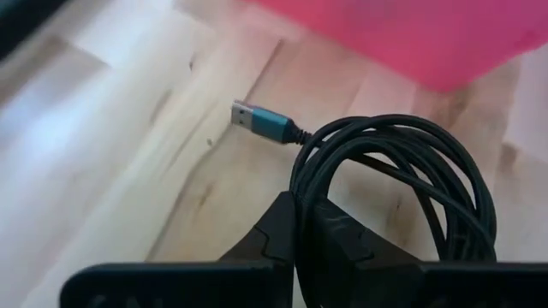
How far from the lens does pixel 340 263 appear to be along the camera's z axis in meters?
0.063

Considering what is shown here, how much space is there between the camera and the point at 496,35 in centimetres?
11.9

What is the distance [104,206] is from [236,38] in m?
0.119

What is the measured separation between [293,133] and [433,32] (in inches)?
3.27

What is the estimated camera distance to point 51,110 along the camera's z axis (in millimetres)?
147

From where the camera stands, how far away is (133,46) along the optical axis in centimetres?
16.3

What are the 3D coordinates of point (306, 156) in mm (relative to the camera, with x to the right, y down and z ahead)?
(13, 0, 121)

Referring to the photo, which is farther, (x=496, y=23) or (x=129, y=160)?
(x=129, y=160)

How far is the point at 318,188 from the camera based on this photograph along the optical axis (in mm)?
102

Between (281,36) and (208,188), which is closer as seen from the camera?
(208,188)

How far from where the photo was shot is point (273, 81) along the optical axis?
162mm

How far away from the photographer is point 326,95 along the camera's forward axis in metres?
0.161

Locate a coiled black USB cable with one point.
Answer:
(402, 185)

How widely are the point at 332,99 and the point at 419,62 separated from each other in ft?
0.169

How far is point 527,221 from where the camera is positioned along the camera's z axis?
0.144 metres

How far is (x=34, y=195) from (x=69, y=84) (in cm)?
6.2

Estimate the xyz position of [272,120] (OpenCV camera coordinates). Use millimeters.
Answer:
(-2, -17, 130)

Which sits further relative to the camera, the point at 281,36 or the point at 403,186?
the point at 281,36
